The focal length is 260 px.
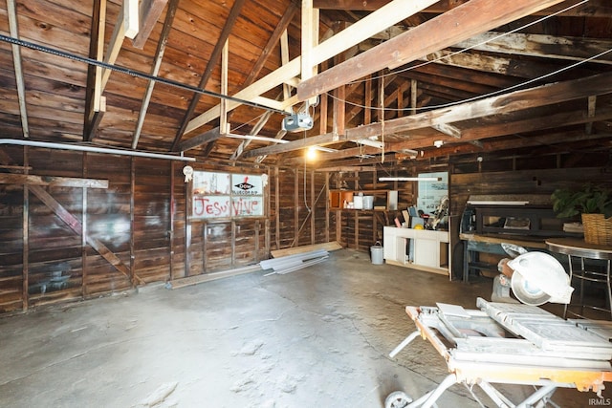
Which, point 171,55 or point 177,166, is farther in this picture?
point 177,166

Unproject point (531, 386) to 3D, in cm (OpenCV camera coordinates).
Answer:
(194, 158, 225)

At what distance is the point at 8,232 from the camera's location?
359 cm

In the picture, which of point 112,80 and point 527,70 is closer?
point 527,70

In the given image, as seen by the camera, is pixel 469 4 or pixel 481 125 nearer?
pixel 469 4

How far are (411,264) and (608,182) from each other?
3419 millimetres

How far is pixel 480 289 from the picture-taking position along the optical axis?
4.52m

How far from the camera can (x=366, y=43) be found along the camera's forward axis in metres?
3.60

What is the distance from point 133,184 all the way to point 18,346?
100 inches

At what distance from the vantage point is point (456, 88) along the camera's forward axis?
12.7ft

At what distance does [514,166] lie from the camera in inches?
198

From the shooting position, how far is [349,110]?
15.8 feet

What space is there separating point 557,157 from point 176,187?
7026 mm

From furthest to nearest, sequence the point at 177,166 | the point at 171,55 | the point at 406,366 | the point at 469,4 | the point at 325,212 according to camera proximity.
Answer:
the point at 325,212
the point at 177,166
the point at 171,55
the point at 406,366
the point at 469,4

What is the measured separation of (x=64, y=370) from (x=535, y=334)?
146 inches

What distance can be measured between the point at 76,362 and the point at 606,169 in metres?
7.42

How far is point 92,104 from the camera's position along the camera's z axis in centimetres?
335

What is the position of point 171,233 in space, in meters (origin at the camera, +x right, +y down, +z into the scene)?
(-2.54, 0.56, 4.92)

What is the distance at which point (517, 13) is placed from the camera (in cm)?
128

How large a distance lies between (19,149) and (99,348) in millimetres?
3089

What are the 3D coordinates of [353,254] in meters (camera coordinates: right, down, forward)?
(1.31, 1.40, 7.20)

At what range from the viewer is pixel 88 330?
317 centimetres

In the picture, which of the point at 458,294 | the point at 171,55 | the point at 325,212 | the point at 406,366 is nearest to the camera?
the point at 406,366
